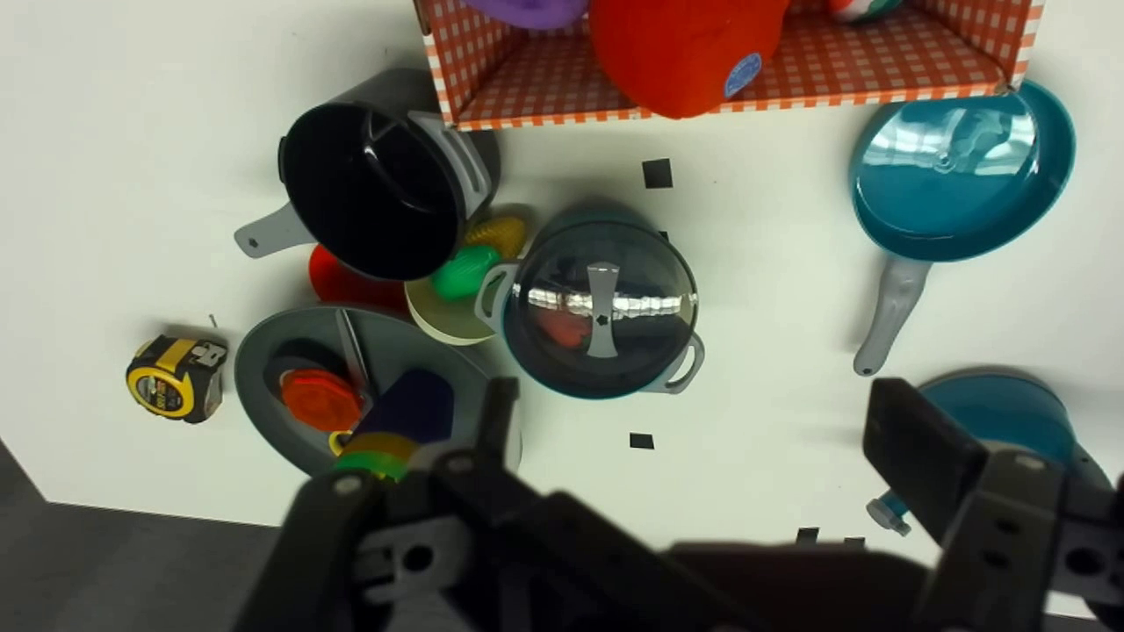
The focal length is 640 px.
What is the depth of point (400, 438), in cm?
47.4
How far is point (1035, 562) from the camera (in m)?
0.085
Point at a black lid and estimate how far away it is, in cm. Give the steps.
Position in the image: (562, 350)
Edges: (526, 255), (678, 361)
Size in pixels = √((678 − 526)² + (361 − 255)²) = 185 px
Actual size ≈ 11.6 cm
Distance = focal length × actual size ÷ size in pixels = 640 × 11.6 ÷ 185 = 40.1 cm
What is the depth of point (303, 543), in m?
0.095
